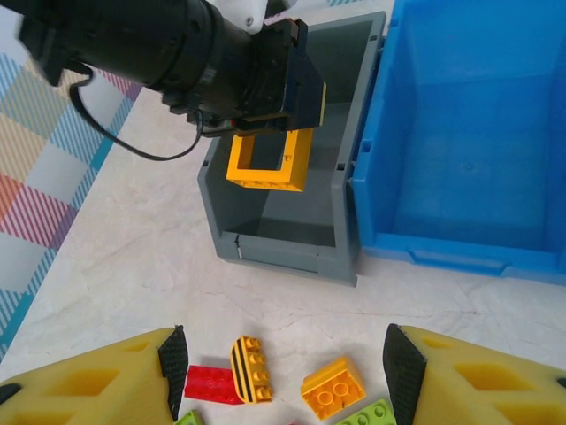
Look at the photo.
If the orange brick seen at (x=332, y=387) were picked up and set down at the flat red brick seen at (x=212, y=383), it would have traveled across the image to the left.
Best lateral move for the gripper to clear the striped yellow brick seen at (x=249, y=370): right.
